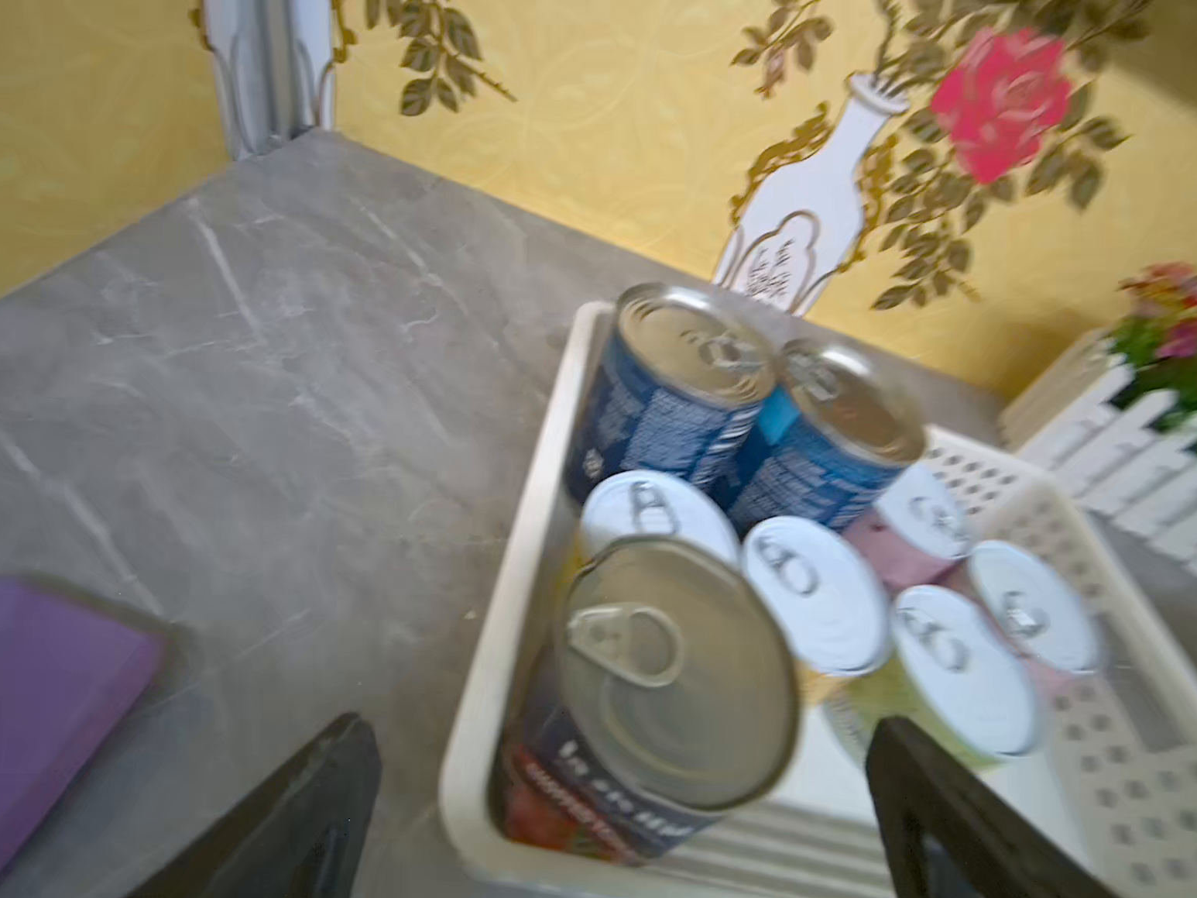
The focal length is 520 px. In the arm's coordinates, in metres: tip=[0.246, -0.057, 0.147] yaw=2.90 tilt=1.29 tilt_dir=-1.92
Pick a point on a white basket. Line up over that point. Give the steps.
White basket: pixel (1144, 786)
Where the gripper would land: (486, 883)
Gap right in the image: about 0.317 m
Gap up in the image: about 0.044 m
Image right, in the arm's axes = (cos(yaw), sin(yaw)) = (cos(2.90), sin(2.90)) = (-0.971, 0.239)
Image up, in the arm's axes = (-sin(yaw), cos(yaw)) = (-0.239, -0.971)
Move = gap right * image right + gap up * image up = 0.317 * (-0.971, 0.239) + 0.044 * (-0.239, -0.971) = (-0.318, 0.033) m
New position = tip + move = (0.246, -0.057) + (-0.318, 0.033) = (-0.072, -0.024) m
Length of the move = sqrt((-0.318)^2 + 0.033^2) = 0.320 m
Lined up before the move (within 0.02 m)? 0.320 >= 0.02, so no
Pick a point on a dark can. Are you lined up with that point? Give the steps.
Dark can: pixel (684, 376)
Where the gripper would land: (486, 883)
Gap right in the image: about 0.043 m
Gap up in the image: about 0.159 m
Image right, in the arm's axes = (cos(yaw), sin(yaw)) = (cos(2.90), sin(2.90)) = (-0.971, 0.239)
Image up, in the arm's axes = (-sin(yaw), cos(yaw)) = (-0.239, -0.971)
Move = gap right * image right + gap up * image up = 0.043 * (-0.971, 0.239) + 0.159 * (-0.239, -0.971) = (-0.080, -0.144) m
New position = tip + move = (0.246, -0.057) + (-0.080, -0.144) = (0.166, -0.201) m
Length of the move = sqrt((-0.080)^2 + (-0.144)^2) = 0.165 m
Lined up (within 0.02 m)? 0.165 >= 0.02, so no
